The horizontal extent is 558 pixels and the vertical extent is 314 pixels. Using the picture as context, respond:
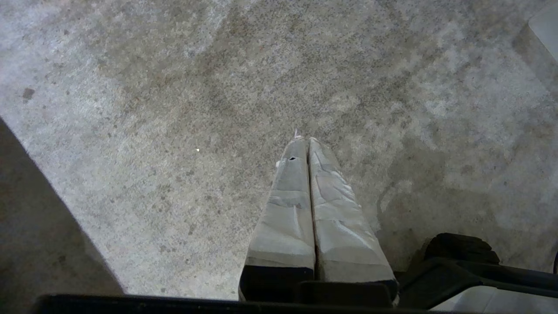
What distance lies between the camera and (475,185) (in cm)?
54.5

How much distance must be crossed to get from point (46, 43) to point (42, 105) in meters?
0.11

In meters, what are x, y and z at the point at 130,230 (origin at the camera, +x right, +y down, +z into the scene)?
(-0.285, 0.133, 0.544)

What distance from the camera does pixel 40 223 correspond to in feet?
1.77

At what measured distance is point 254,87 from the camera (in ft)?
1.73

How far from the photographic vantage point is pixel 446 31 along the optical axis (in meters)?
0.52

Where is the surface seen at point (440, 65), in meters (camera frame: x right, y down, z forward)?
(0.306, -0.182, 0.527)

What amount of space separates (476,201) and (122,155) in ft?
2.26

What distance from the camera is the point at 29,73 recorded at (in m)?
0.52

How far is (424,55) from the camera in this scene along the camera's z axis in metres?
0.53

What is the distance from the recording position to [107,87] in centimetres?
52.3

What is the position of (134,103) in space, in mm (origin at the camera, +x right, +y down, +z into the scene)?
(-269, -110, 526)

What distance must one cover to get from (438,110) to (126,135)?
1.947 feet

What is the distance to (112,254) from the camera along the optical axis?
54.7 centimetres

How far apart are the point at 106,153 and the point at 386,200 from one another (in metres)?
0.55

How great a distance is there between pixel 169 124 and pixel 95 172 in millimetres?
170

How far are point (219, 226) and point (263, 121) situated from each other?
0.720ft

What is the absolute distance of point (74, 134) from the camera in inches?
20.84
